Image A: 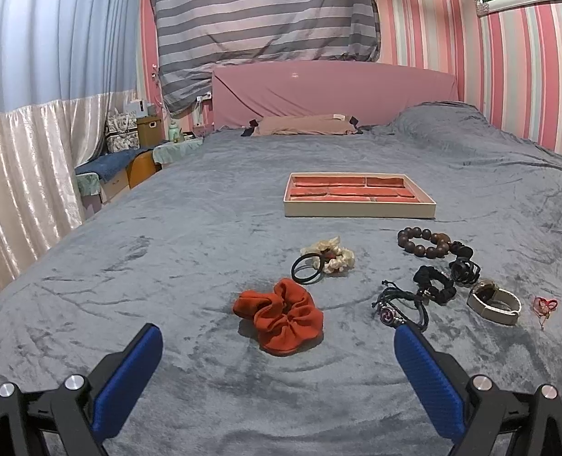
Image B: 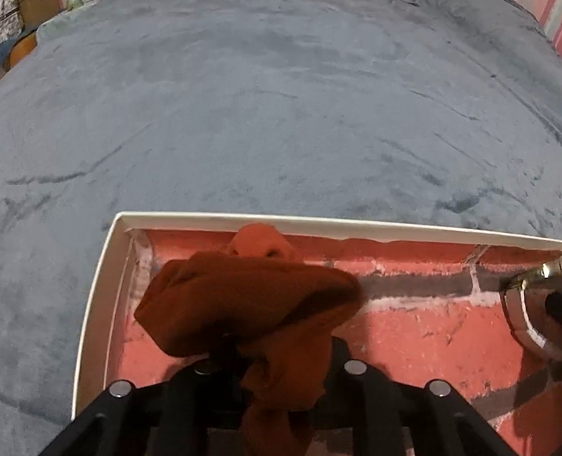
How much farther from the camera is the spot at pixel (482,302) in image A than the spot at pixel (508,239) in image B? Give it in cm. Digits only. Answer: 15.2
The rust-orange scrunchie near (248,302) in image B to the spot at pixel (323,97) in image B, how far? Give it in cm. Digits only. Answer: 22.2
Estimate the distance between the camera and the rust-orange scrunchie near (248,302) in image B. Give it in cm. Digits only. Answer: 7.2
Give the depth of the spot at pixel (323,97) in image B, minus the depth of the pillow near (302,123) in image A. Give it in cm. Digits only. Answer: -163.2
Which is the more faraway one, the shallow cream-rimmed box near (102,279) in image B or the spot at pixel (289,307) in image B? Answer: shallow cream-rimmed box near (102,279) in image B
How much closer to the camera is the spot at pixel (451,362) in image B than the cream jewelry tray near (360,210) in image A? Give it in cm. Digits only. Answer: 44.0
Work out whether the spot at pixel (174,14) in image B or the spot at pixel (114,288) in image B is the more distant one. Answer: spot at pixel (174,14) in image B
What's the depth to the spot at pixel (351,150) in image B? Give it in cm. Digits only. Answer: 20.0
